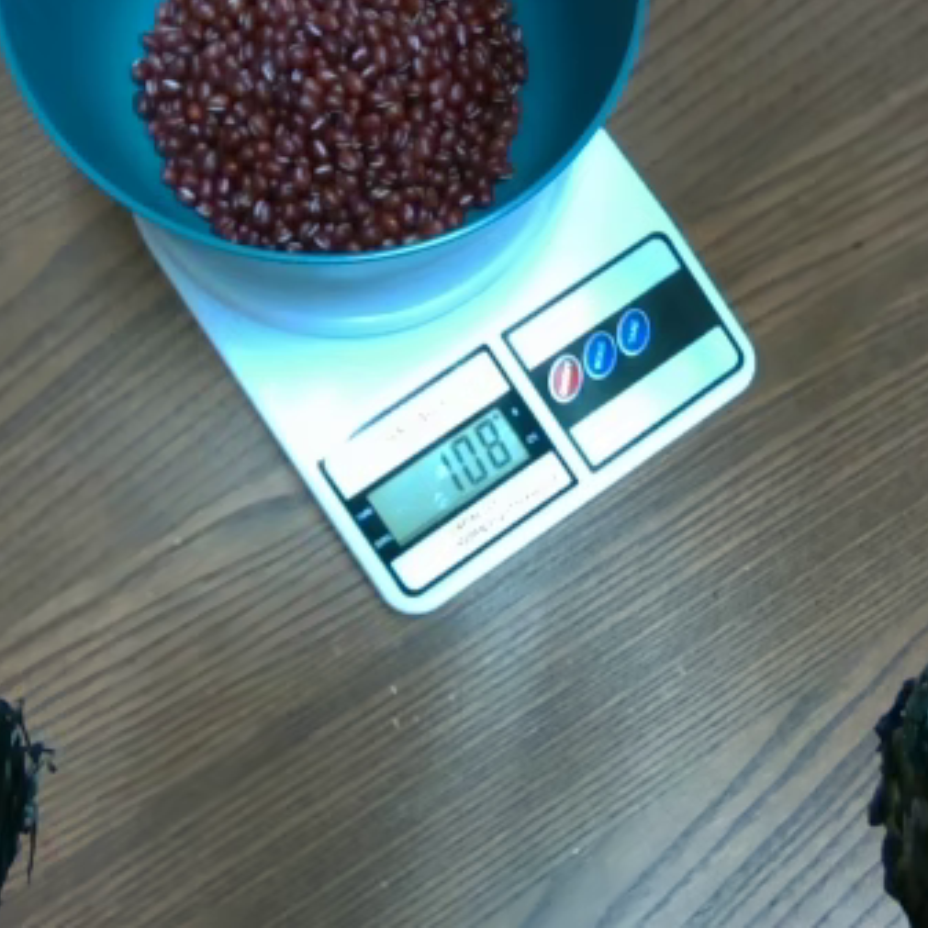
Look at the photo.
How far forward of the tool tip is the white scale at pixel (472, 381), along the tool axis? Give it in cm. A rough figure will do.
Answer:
about 20 cm
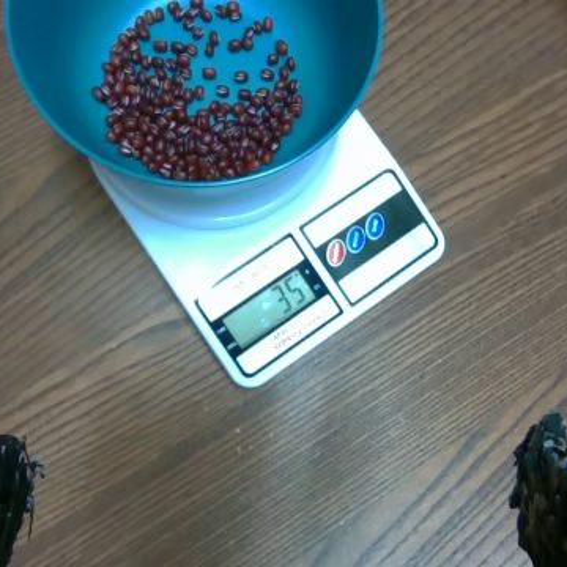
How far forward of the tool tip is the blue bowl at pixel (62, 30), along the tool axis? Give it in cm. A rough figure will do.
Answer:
about 21 cm
